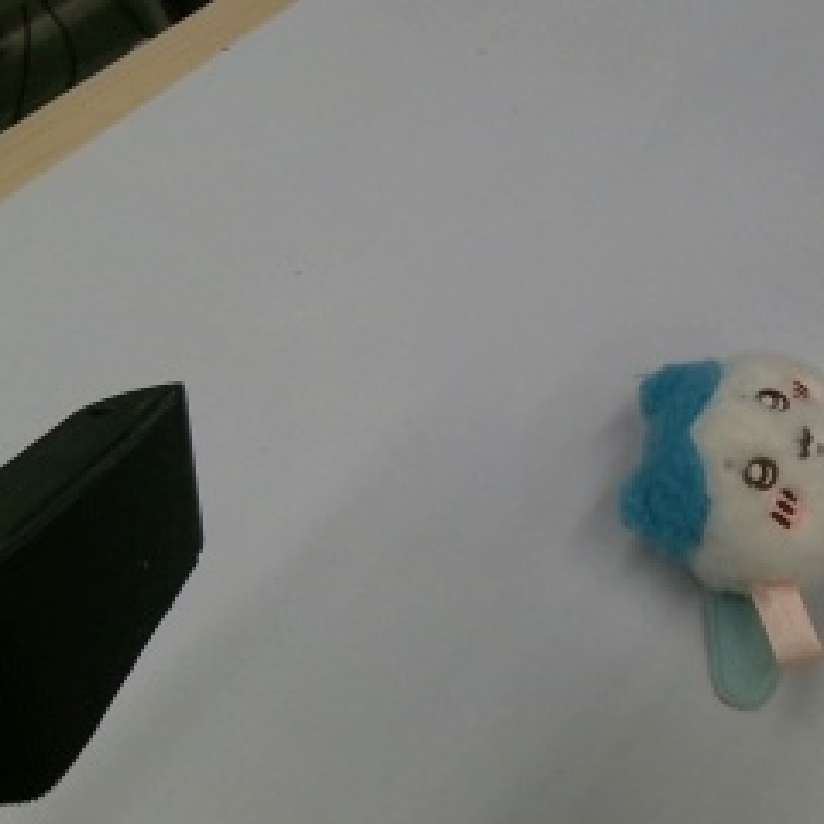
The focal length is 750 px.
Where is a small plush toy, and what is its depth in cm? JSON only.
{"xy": [743, 482], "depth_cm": 16.8}
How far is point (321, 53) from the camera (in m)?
0.356
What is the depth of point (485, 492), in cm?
21.0
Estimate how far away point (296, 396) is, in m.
0.238
